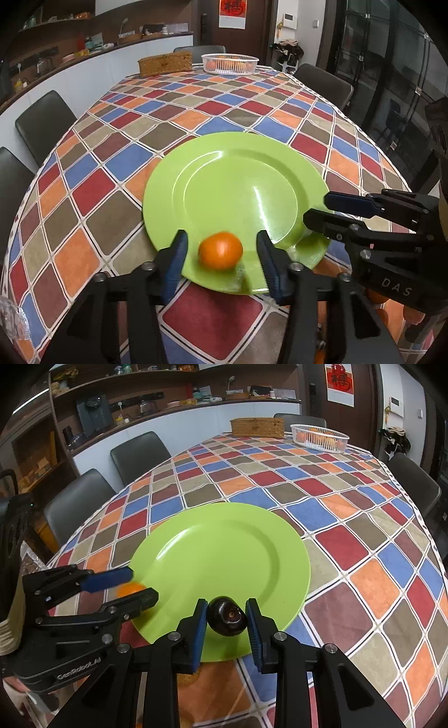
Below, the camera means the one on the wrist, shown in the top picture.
### Planning a pinch grasp on the round orange tangerine located at <221, 250>: how wide is it?
Approximately 3.6 cm.

### For my depth test, please say which of the round orange tangerine located at <221, 250> and the glossy green plastic plate located at <238, 179> is the farther object.
The glossy green plastic plate.

